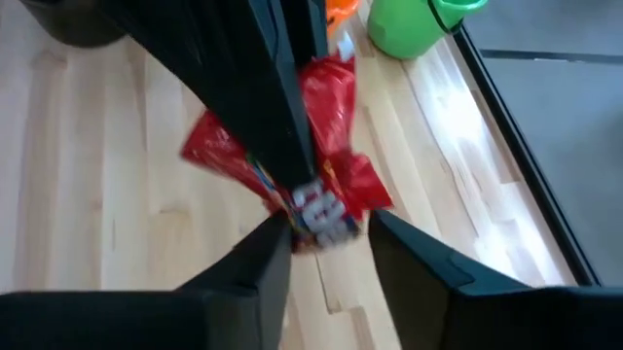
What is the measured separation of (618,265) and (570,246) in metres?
1.63

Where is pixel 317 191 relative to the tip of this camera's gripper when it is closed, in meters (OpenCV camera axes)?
(-0.008, -0.013, -0.009)

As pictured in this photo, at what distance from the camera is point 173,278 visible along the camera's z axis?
0.33m

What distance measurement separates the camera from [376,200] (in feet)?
0.37

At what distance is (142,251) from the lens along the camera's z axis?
0.33 m

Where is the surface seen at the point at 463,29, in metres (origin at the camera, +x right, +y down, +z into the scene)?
(0.293, -0.275, 0.597)

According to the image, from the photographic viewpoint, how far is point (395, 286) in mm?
85

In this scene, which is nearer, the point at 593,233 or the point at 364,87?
the point at 364,87

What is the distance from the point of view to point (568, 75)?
2122mm

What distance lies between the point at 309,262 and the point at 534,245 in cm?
33.0

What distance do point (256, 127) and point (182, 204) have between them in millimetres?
302

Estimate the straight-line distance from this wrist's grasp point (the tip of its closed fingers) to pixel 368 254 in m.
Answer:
0.29

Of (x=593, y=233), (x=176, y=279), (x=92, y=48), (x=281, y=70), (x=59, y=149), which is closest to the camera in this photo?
(x=281, y=70)

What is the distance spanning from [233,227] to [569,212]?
6.257 feet

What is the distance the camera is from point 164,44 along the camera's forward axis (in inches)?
3.36

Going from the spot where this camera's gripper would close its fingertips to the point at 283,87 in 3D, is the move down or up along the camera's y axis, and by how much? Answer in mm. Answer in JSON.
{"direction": "up", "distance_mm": 41}

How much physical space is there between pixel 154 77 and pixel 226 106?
39.2 centimetres

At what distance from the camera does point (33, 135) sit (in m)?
0.35

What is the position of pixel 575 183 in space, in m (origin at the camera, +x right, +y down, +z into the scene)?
(1.456, 0.051, 1.713)

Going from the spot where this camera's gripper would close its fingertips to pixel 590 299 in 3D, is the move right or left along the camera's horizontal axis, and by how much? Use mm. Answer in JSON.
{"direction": "right", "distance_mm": 21}

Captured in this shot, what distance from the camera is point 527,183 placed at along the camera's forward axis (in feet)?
1.61

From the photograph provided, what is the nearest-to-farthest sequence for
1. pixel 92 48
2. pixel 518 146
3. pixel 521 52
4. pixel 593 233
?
pixel 92 48
pixel 518 146
pixel 593 233
pixel 521 52

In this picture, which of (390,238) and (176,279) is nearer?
(390,238)

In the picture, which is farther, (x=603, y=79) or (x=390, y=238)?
(x=603, y=79)

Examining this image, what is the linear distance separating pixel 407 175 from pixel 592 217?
1.81m

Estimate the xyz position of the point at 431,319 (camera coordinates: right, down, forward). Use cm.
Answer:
(2.6, 3.1, 6.6)

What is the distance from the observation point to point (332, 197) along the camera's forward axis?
0.10 m
